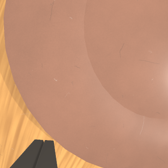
depth of the spot at pixel [43, 63]
No need to be exact.
12 centimeters.
Camera-to-spot at pixel [93, 137] range? No need to be exact.
14 centimeters.
What's the distance to the plate at [135, 66] from the camera position? No need to be exact.
13 centimeters.
From the plate at [135, 66], how far is the spot at pixel [139, 13]? No need to be exact.
4 centimeters.
